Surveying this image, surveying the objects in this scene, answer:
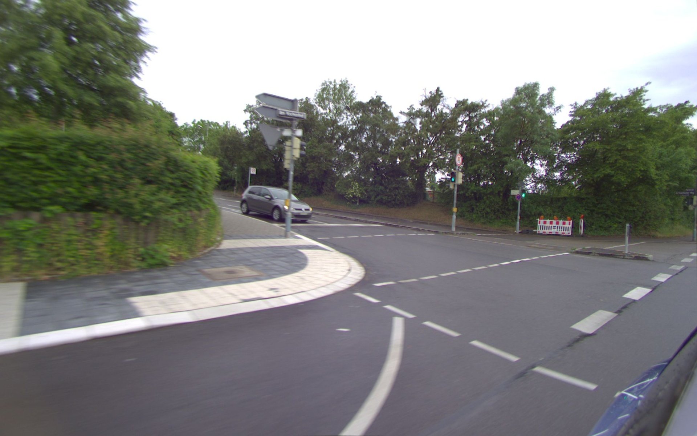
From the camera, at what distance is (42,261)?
5.76m

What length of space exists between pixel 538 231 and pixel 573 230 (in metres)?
2.10

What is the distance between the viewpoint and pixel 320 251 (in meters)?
9.22

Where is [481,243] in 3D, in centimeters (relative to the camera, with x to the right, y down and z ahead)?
(518, 110, 1359)

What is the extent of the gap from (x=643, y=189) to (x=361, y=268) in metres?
27.6

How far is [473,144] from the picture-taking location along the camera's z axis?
26504mm

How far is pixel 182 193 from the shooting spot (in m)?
7.95

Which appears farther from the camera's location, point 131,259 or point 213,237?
point 213,237

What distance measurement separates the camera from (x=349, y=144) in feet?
117

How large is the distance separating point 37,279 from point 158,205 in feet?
7.07

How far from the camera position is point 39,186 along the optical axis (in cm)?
621

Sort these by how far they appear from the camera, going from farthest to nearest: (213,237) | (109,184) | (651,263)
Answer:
(651,263) → (213,237) → (109,184)

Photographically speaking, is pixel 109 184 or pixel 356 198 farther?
pixel 356 198

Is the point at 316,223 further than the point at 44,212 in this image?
Yes

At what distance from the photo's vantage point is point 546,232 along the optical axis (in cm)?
2490

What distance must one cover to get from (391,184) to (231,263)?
2626 centimetres

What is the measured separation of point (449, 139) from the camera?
27.8m

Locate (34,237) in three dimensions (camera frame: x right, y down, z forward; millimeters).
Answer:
(-4894, 355, 5706)

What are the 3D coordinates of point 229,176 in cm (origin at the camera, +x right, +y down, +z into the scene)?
(-1390, -437, 4404)

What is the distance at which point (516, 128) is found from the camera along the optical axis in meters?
28.4

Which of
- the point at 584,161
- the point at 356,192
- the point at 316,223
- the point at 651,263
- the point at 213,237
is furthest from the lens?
the point at 356,192

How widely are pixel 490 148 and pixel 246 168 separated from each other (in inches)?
907

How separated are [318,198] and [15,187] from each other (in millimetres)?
30187
